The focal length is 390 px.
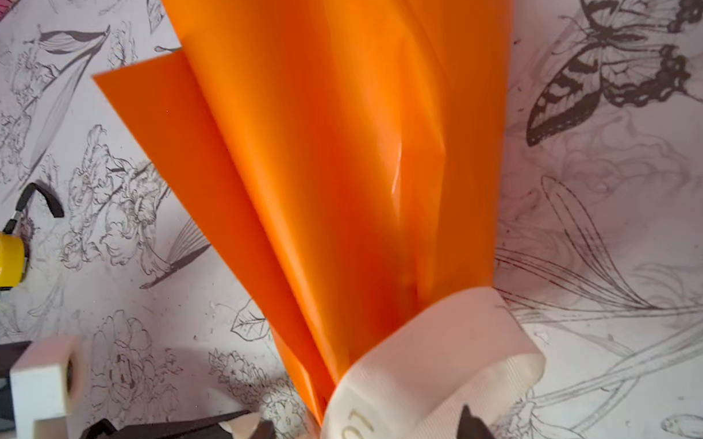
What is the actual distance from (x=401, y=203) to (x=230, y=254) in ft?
0.18

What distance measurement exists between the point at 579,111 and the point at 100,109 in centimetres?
42.5

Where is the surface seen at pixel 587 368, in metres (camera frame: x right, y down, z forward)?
(0.097, 0.057, 0.155)

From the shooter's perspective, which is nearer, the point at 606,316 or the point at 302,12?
the point at 302,12

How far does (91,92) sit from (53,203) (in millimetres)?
120

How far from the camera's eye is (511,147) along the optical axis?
177mm

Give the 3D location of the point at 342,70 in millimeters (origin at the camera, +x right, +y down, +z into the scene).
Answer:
(-2, -43, 120)

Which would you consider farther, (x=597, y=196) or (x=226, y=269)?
(x=226, y=269)

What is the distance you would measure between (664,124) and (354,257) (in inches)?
5.14

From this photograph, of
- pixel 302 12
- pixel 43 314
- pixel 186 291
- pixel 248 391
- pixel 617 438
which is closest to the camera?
pixel 302 12

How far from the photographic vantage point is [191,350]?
0.970 feet

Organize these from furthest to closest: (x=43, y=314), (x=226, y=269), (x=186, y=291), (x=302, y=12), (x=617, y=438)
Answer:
(x=43, y=314)
(x=186, y=291)
(x=226, y=269)
(x=617, y=438)
(x=302, y=12)

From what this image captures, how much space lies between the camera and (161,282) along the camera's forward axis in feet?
1.06

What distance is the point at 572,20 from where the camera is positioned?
16.6 centimetres

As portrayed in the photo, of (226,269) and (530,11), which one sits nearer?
(530,11)

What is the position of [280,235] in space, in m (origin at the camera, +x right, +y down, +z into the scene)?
(-0.021, 0.004, 0.120)

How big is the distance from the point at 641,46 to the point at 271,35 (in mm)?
146

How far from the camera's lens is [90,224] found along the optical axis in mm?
395

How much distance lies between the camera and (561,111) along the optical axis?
16.6 cm

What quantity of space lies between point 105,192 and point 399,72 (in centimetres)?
36.4

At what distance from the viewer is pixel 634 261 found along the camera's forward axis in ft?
0.49

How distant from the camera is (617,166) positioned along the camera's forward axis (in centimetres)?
15.4

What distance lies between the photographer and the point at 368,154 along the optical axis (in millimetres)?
126
